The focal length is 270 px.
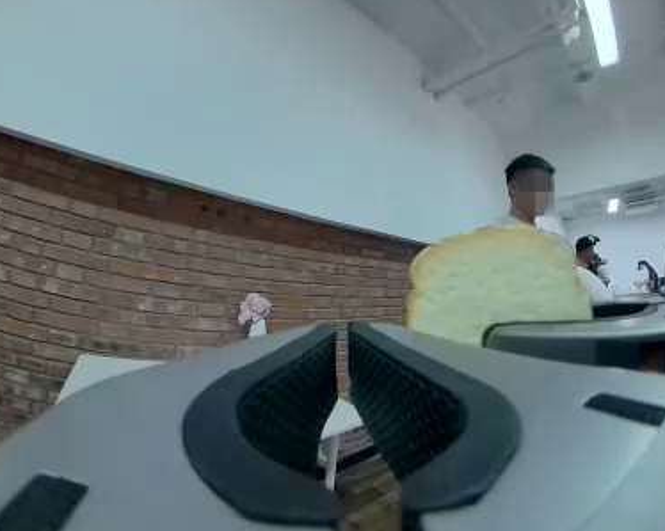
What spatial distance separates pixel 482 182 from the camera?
2388mm

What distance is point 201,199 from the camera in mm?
999

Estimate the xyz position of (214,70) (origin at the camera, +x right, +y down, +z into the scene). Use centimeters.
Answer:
(-48.9, -75.2, 83.4)

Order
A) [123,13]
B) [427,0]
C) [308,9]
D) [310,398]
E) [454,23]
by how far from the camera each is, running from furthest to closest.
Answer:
[454,23]
[427,0]
[308,9]
[123,13]
[310,398]

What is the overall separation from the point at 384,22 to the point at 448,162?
1273 millimetres

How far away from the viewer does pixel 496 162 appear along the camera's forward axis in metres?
2.74

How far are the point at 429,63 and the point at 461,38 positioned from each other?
37.6cm

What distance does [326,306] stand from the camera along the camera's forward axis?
1380 mm

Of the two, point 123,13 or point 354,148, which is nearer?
point 123,13

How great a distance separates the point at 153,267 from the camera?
0.91m

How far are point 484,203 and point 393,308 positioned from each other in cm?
156.3

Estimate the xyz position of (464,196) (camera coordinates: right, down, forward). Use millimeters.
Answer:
(1149, -564, 2102)

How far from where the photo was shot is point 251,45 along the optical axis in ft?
3.00

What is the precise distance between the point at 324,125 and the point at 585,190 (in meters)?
3.38

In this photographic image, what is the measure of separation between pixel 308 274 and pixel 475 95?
2650 millimetres

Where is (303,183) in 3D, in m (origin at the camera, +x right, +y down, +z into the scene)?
(-0.132, -0.356, 1.132)

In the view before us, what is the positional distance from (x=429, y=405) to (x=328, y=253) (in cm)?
131.7

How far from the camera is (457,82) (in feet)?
5.73

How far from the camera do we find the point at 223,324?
42.11 inches

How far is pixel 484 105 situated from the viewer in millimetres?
2408

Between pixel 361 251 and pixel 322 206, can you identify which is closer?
pixel 322 206

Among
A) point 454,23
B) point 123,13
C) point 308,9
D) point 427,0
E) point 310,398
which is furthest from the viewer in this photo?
point 454,23

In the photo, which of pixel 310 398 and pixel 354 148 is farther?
pixel 354 148
